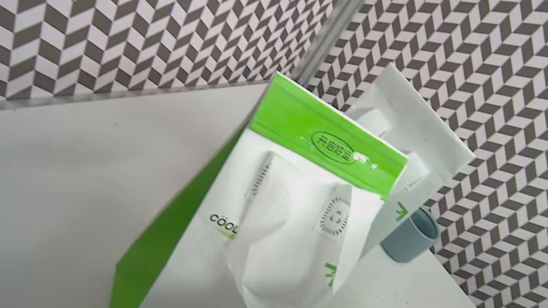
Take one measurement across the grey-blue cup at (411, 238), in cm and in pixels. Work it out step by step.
Physical size: about 9.6 cm
Endpoints: (391, 258), (432, 219)
Size in the image = sqrt((432 - 391)^2 + (258 - 219)^2) = 57 px
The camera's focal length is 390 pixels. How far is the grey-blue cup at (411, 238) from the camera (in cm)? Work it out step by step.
Distance from the camera = focal length * physical size / size in the image = 390 * 9.6 / 57 = 65.7 cm
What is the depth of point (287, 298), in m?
0.270
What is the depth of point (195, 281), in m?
0.257
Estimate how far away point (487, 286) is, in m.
0.760
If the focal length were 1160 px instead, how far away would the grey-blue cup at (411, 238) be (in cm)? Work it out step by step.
Distance from the camera = focal length * physical size / size in the image = 1160 * 9.6 / 57 = 195.4 cm
